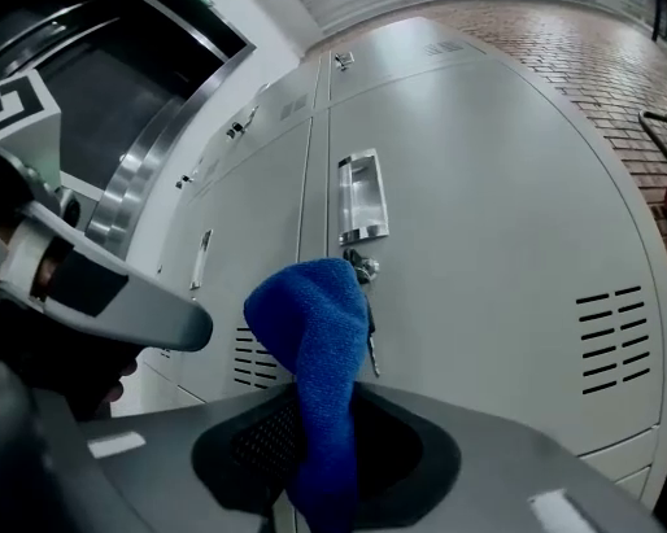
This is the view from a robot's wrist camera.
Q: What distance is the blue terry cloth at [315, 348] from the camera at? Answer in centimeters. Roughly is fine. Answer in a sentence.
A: The blue terry cloth at [315, 348] is at a depth of 8 centimeters.
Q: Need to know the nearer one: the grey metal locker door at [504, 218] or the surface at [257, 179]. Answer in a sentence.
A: Depth-wise, of the grey metal locker door at [504, 218] and the surface at [257, 179], the nearer is the grey metal locker door at [504, 218].
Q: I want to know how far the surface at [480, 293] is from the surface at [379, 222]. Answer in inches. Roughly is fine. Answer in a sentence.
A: The straight-line distance between the surface at [480, 293] and the surface at [379, 222] is 4 inches.
